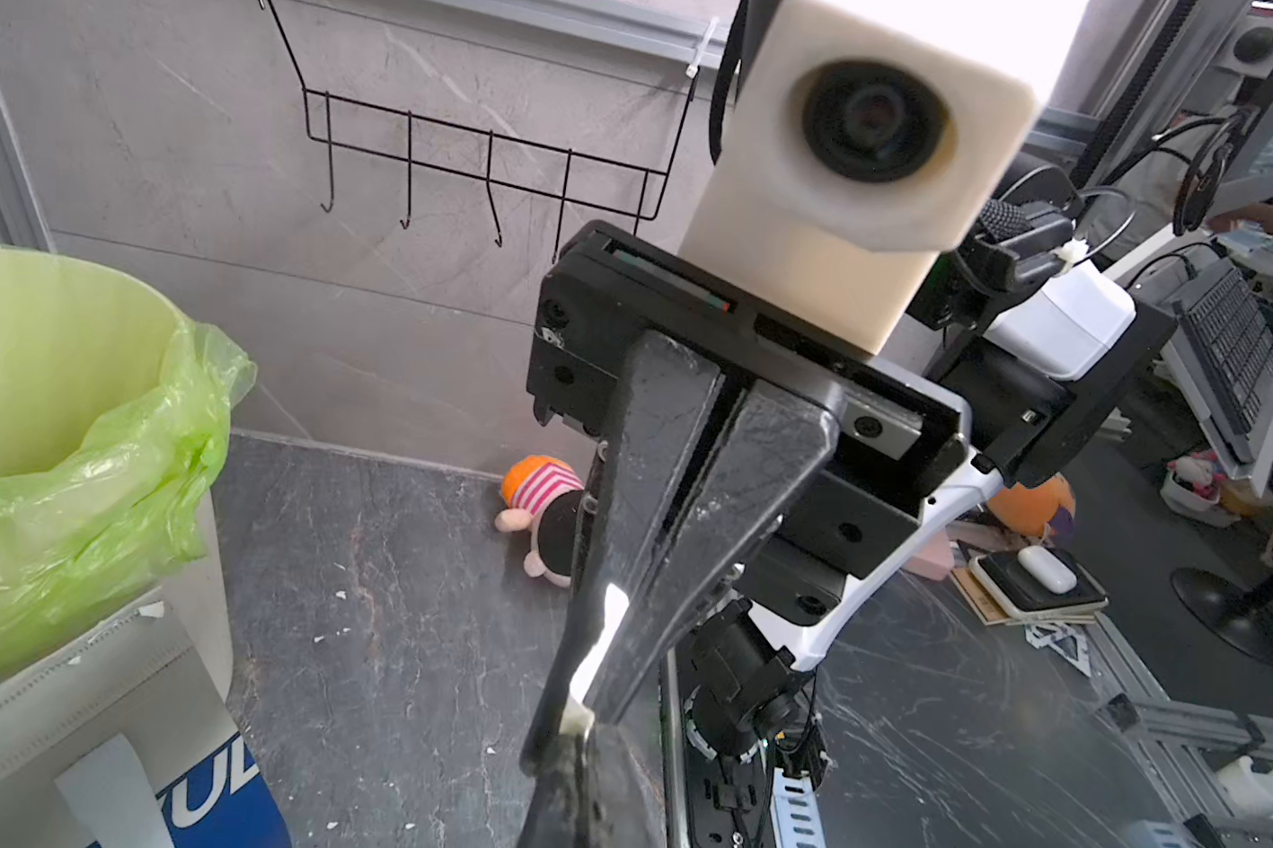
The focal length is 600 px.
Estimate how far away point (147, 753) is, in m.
0.279
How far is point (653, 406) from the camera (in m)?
0.124
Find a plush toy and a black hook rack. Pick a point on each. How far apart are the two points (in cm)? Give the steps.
Plush toy: pixel (543, 486), depth: about 68.0 cm
Black hook rack: pixel (309, 92), depth: about 55.7 cm
Offset across the image: about 40.7 cm
Depth offset = 68.0 - 55.7 = 12.3 cm
Straight-line distance = sqrt(offset across the image^2 + depth offset^2) = sqrt(40.7^2 + 12.3^2) = 42.5 cm
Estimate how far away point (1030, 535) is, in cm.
84.4
